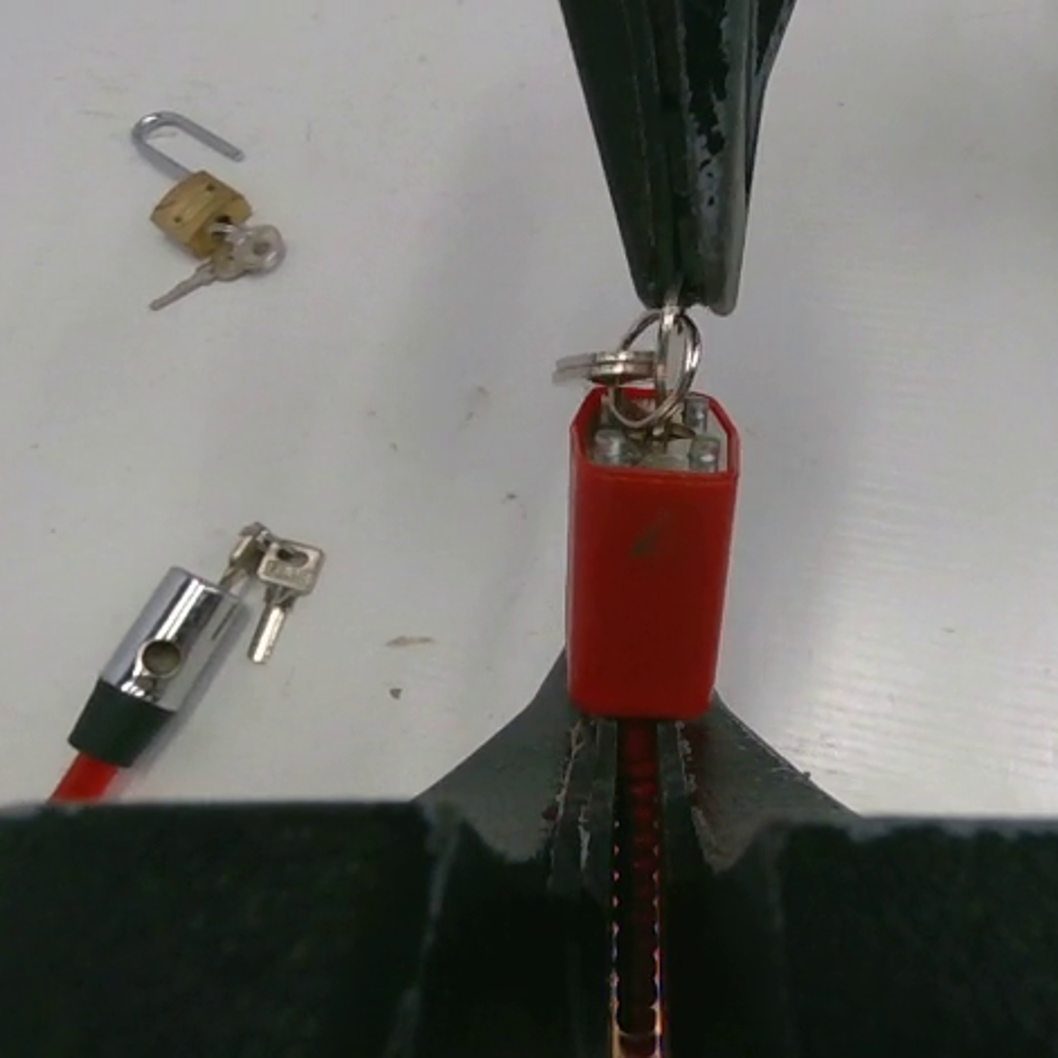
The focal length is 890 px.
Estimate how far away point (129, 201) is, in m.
0.366
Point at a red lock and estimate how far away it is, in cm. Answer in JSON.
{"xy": [653, 507], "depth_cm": 9.0}
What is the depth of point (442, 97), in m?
0.362
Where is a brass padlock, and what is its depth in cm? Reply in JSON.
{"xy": [203, 203], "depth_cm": 34.2}
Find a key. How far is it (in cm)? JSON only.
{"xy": [289, 568], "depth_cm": 28.9}
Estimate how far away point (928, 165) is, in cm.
31.7
